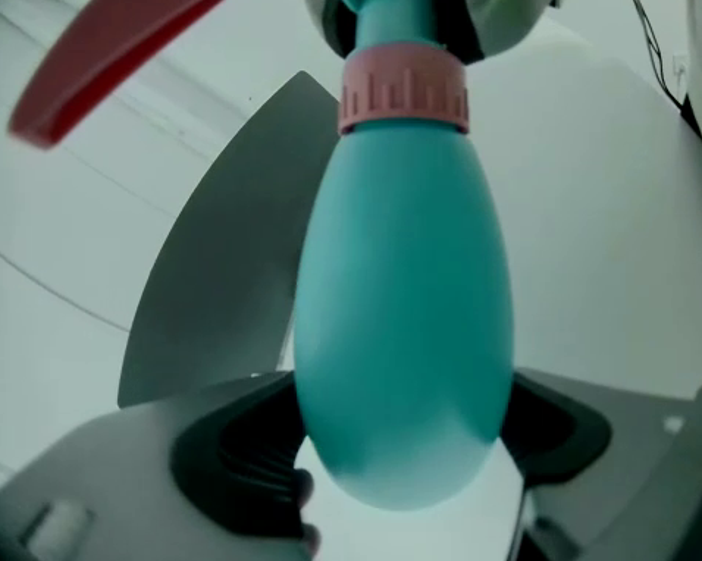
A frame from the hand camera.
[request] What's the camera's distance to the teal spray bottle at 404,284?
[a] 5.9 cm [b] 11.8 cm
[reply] a
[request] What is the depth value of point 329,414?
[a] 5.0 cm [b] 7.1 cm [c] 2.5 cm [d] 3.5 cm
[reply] b
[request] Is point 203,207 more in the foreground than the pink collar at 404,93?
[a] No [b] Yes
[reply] a
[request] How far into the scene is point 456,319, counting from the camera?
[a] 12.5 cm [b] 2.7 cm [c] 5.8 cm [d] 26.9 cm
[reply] c
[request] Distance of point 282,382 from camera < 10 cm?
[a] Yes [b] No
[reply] a
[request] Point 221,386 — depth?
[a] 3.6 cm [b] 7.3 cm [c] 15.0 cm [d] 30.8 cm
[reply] b
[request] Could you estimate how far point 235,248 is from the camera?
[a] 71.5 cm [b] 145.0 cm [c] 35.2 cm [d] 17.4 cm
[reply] c
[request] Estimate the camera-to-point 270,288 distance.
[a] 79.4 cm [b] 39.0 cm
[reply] b
